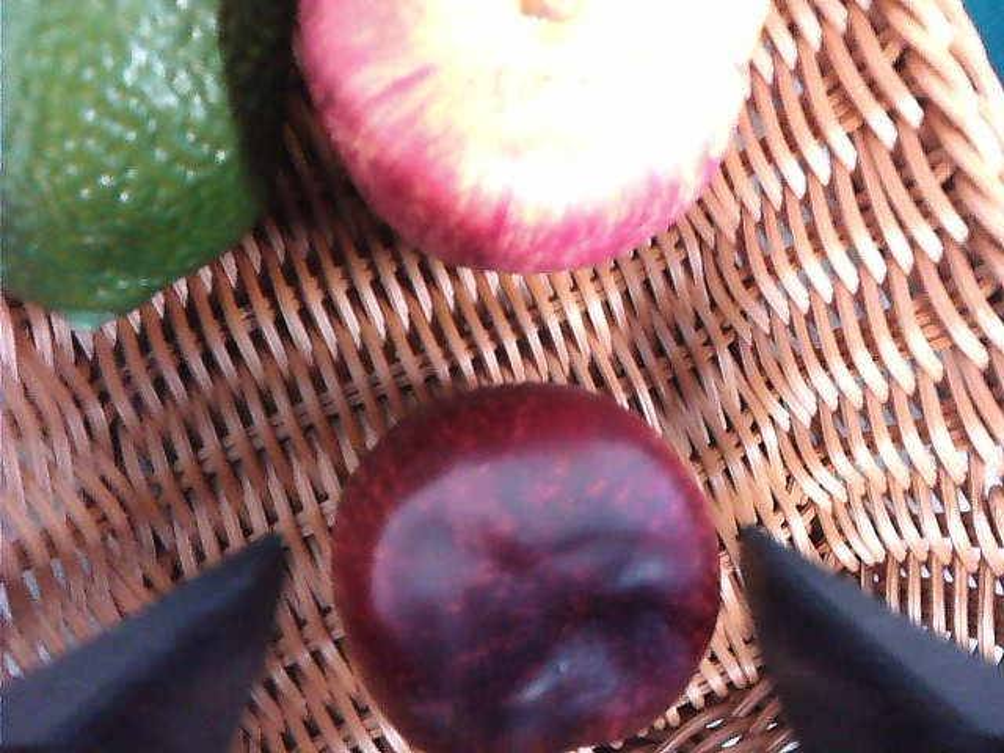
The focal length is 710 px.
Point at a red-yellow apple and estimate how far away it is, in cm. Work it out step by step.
Position in the image: (532, 118)
Endpoints: (330, 136), (730, 136)
Apparent size = 730 - 330 = 400 px
True size ≈ 5.7 cm
Distance = focal length · true size / apparent size = 710 · 5.7 / 400 = 10.1 cm
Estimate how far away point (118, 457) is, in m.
0.142
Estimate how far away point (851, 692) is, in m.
0.088
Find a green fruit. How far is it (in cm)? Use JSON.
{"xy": [112, 141], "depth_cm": 10.1}
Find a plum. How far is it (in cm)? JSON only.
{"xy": [526, 567], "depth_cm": 9.3}
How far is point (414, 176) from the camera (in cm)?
9.6
